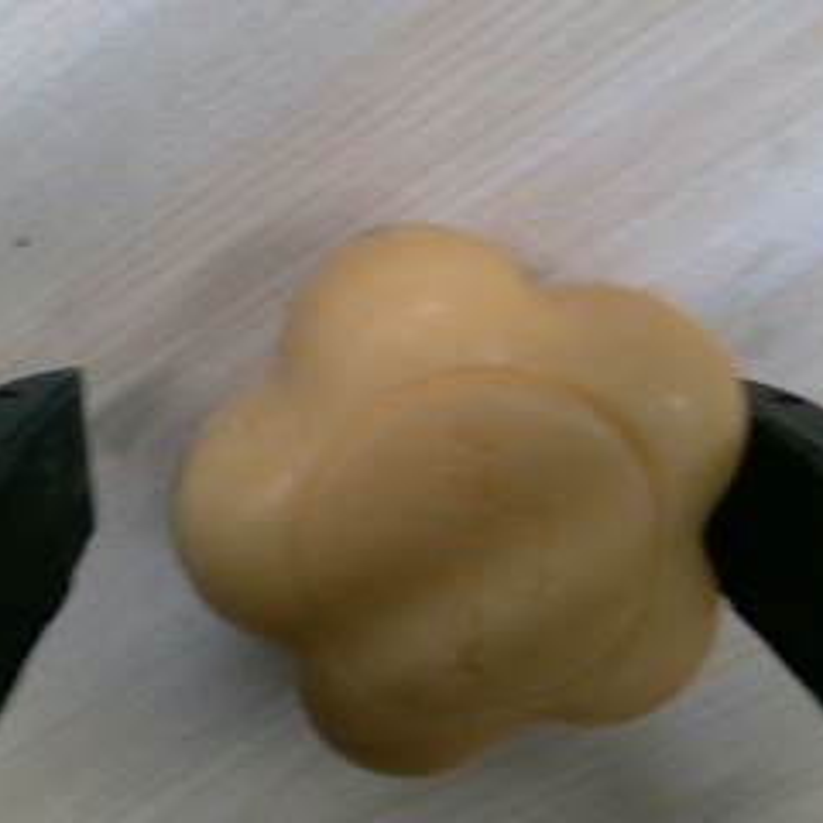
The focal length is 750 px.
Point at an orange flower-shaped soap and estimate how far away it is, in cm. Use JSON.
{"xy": [457, 485], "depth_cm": 7.6}
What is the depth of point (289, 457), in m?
0.077
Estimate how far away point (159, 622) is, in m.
0.119
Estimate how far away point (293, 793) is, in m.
0.127
